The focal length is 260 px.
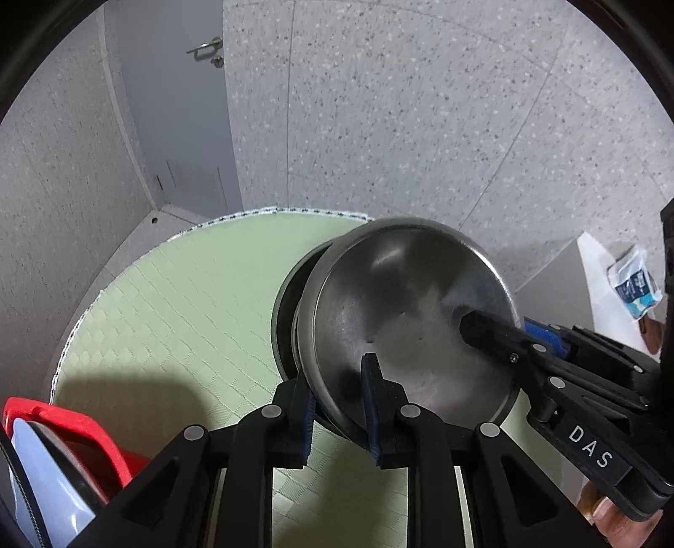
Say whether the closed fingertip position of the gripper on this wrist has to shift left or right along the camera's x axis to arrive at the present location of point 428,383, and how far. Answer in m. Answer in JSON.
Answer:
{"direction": "right", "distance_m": 0.061}

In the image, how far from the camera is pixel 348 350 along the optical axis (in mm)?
151

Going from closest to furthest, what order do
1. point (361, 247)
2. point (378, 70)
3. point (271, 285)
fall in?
point (361, 247) → point (271, 285) → point (378, 70)

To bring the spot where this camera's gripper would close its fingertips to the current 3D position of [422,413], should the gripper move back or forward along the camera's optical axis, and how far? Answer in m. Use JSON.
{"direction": "back", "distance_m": 0.052}

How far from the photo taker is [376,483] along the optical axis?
0.578 feet

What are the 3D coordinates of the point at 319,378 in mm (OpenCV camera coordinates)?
(-7, 39, 110)

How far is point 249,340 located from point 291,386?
0.449 ft

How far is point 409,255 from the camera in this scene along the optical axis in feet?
0.51

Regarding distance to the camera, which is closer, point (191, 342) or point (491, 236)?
point (191, 342)

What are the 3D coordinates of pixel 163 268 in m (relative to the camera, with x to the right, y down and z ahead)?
(-0.190, -0.025, 0.246)

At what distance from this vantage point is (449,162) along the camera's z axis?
46.0 cm

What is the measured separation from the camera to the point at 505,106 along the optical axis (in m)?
0.29

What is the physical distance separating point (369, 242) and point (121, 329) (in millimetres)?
257

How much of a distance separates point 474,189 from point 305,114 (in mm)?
415

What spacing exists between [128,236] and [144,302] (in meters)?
1.63

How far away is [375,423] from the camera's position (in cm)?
7.8

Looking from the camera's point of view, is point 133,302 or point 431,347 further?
point 133,302

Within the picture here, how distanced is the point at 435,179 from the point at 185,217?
1236 mm

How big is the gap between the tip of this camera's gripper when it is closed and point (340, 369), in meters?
0.02

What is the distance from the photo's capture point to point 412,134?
445mm

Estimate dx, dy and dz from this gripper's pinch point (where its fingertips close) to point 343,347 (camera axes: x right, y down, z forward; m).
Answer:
(0.006, -0.002, 0.019)

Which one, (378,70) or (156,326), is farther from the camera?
(378,70)

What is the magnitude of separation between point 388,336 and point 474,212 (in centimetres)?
51.7

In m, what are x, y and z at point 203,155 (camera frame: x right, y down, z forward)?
(-0.464, -0.479, 0.756)

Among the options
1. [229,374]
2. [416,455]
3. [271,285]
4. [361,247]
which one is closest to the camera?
[416,455]

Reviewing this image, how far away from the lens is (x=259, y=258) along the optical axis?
270 millimetres

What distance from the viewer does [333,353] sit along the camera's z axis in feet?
0.47
